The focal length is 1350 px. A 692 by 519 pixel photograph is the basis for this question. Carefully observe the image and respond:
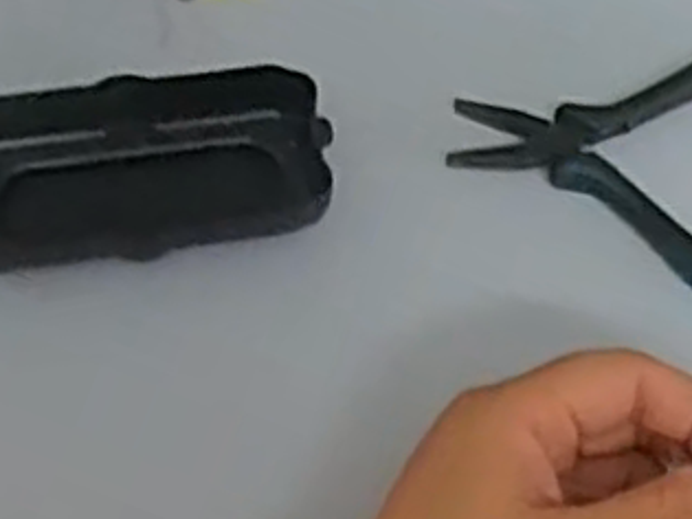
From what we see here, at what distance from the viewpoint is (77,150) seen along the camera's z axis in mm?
407

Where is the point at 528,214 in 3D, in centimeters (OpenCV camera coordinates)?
(5.5, -1.4, 40.5)

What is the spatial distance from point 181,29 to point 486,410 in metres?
0.188

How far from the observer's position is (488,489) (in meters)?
0.302

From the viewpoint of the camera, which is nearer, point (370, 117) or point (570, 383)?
point (570, 383)

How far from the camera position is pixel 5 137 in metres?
0.402

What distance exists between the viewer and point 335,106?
41.5 cm

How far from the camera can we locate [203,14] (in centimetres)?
44.5

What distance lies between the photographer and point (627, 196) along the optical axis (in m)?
0.398

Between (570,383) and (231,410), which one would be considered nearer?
(570,383)

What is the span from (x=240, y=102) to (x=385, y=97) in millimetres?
46

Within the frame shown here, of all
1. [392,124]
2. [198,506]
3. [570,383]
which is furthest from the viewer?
[392,124]

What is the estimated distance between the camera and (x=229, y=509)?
0.372m

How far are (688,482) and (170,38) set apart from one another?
227mm

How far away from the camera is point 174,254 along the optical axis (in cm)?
39.5

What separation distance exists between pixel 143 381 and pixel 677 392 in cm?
15.3

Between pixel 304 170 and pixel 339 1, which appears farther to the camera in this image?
pixel 339 1

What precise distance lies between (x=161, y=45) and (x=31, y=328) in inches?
4.11

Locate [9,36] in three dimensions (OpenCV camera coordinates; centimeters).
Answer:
(-10.4, -6.9, 43.3)

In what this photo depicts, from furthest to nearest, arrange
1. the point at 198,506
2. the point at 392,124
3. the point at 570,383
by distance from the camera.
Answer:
1. the point at 392,124
2. the point at 198,506
3. the point at 570,383

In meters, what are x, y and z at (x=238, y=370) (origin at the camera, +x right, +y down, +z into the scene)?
(-0.030, 0.031, 0.382)

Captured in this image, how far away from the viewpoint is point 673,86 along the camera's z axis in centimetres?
41.8

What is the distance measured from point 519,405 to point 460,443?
0.017 m
